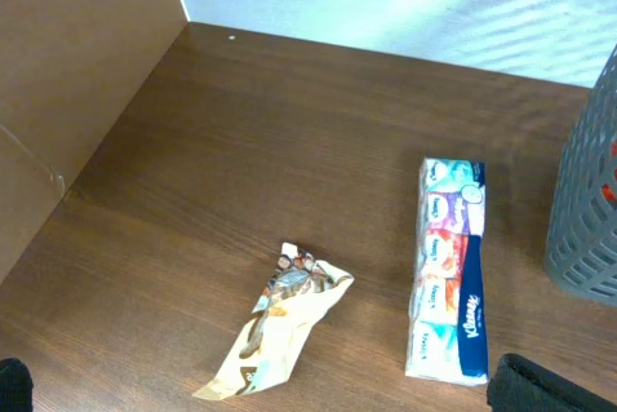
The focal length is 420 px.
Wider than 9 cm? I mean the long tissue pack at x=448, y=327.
no
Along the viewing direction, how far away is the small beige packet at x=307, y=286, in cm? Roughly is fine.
48 cm
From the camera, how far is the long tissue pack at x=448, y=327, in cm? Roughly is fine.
44 cm
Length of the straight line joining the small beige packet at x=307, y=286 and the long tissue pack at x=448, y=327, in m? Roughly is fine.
0.16 m
